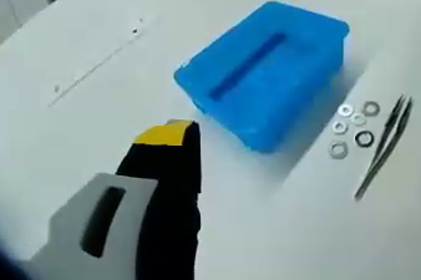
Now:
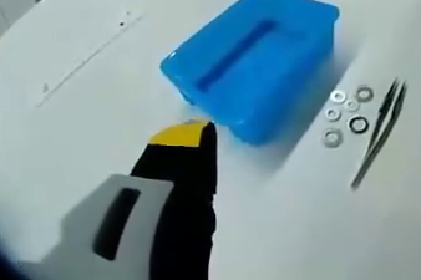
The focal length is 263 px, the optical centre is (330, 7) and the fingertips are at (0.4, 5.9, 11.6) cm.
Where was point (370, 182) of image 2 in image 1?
[374, 193]
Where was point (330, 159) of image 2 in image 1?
[336, 171]
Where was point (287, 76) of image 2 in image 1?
[296, 89]
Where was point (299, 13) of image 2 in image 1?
[310, 27]
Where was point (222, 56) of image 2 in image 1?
[235, 67]
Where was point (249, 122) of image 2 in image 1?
[260, 132]
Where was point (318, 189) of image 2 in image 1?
[323, 199]
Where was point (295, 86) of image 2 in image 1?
[304, 99]
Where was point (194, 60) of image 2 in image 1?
[208, 70]
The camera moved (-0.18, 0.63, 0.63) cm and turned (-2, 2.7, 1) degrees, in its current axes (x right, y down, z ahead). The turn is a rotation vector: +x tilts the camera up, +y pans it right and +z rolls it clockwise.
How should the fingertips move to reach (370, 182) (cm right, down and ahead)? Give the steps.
Match in image 1: (374, 193)
Lens distortion: too large to triangulate
Depth by eye ≈ 17.6 cm
Right of the camera ≈ 3.2 cm
Down from the camera ≈ 14.1 cm
Offset = (right, down, depth) − fingertips = (3.2, 14.1, 17.6) − (0.4, 5.9, 11.6) = (2.8, 8.2, 6.0) cm
Between the fingers? no
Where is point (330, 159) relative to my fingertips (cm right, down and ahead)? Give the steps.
Match in image 1: (336, 171)
Lens distortion: too large to triangulate
Depth by eye ≈ 19.5 cm
Right of the camera ≈ 0.0 cm
Down from the camera ≈ 12.8 cm
Offset = (right, down, depth) − fingertips = (0.0, 12.8, 19.5) − (0.4, 5.9, 11.6) = (-0.4, 6.9, 7.9) cm
Between the fingers? no
